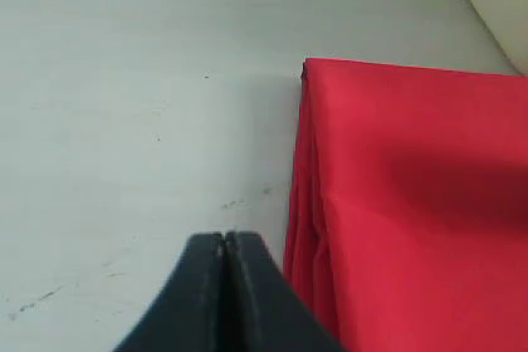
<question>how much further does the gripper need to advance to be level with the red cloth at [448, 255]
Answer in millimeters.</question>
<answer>174 millimeters</answer>
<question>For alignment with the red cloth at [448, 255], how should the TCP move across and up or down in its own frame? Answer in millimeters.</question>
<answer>117 millimeters to the right, then 110 millimeters down</answer>
